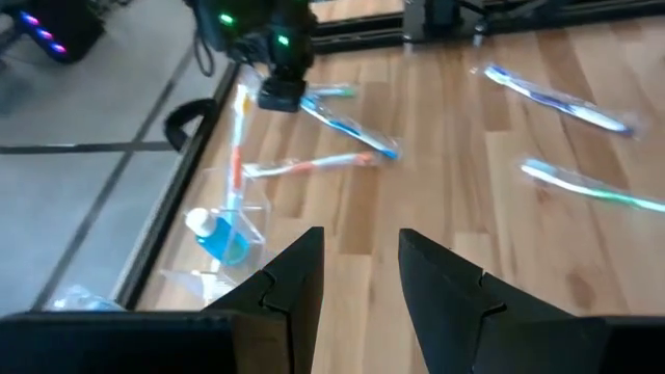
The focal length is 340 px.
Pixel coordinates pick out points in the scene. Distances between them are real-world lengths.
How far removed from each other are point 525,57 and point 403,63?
0.175 m

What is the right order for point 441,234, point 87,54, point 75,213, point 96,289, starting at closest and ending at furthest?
point 441,234 < point 96,289 < point 75,213 < point 87,54

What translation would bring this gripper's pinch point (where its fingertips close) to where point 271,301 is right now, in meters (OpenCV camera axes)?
(-0.022, 0.002, -0.048)

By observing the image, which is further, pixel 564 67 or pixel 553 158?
pixel 564 67

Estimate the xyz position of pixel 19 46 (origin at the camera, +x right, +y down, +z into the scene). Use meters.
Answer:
(-2.822, -1.286, 2.985)

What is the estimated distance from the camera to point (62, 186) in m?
2.004

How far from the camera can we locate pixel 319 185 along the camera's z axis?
17.30 inches

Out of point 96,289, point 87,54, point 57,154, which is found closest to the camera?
point 96,289

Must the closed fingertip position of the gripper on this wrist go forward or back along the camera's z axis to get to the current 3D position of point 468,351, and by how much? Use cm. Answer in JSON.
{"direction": "back", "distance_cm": 4.5}

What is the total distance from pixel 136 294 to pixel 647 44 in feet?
2.404

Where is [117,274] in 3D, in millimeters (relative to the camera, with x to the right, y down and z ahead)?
(-1011, 396, 1555)

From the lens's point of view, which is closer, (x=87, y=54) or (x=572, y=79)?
(x=572, y=79)

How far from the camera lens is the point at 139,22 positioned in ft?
10.180

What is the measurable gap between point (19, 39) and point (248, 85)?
12.433 ft

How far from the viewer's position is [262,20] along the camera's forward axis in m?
0.365

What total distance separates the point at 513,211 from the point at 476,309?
344 millimetres

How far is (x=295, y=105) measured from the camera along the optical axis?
1.421ft

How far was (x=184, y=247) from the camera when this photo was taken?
0.432 m

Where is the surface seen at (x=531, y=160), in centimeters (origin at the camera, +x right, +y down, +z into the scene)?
(22.9, -3.4, 38.9)

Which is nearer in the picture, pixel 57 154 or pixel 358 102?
pixel 358 102

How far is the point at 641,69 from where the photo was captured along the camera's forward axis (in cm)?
42.6

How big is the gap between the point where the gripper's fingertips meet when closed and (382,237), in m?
0.275

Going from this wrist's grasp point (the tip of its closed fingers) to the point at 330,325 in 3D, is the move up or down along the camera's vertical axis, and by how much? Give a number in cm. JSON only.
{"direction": "down", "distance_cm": 11.7}

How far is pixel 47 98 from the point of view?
262.3 cm

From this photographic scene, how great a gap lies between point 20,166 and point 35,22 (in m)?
1.206

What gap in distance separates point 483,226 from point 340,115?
0.258m

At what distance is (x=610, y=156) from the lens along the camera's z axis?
0.370 meters
